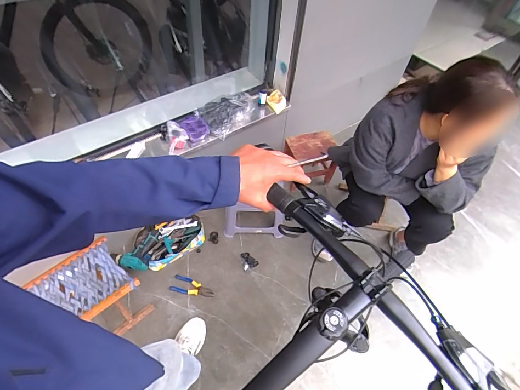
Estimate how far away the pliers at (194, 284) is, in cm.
141.5
